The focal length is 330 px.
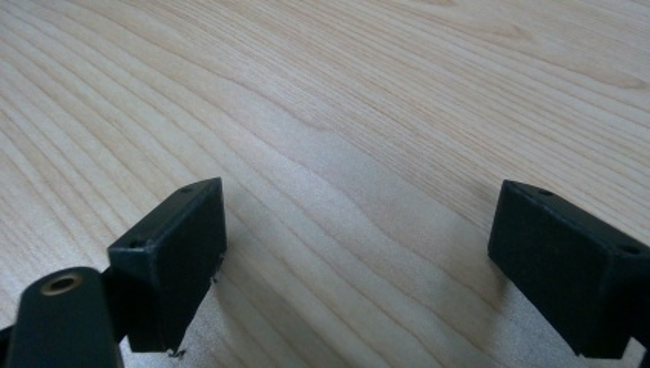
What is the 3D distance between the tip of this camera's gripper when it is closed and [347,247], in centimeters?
1.8

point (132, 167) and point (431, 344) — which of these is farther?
point (132, 167)

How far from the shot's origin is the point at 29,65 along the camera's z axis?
0.138 m

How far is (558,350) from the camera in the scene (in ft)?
0.285

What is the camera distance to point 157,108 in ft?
0.414

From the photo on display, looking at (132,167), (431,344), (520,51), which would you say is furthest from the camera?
(520,51)

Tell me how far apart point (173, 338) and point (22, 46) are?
0.505 ft

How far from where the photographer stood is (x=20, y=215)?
10.6 cm

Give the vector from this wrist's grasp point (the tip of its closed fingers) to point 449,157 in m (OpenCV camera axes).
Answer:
(0.034, -0.016, 0.002)

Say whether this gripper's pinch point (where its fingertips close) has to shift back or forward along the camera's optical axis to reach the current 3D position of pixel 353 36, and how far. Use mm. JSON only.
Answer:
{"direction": "forward", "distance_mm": 31}

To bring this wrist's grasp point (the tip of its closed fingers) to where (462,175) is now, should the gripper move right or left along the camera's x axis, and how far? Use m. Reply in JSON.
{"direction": "right", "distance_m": 0.037}

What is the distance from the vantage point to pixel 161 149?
11.7 centimetres

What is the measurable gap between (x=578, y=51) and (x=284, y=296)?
15.3 centimetres

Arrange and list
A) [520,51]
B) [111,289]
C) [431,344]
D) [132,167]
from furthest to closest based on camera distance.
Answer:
[520,51], [132,167], [431,344], [111,289]

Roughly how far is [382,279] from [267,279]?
0.109 ft

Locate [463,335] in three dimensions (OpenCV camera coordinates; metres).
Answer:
(0.037, 0.041, 0.089)

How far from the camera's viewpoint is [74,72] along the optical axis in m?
0.135

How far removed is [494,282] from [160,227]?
0.088 metres

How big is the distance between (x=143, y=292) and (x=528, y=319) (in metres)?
0.095

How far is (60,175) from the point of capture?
11.3 centimetres

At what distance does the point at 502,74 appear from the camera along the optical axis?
13.3 centimetres

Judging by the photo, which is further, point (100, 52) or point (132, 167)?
point (100, 52)

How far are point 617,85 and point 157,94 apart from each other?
7.09 inches

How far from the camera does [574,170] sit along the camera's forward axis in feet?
0.367

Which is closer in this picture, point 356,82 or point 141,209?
point 141,209

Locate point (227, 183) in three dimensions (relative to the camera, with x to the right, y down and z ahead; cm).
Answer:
(-3.2, 0.0, 11.1)

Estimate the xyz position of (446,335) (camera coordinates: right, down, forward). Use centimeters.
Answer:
(3.3, 4.1, 8.9)
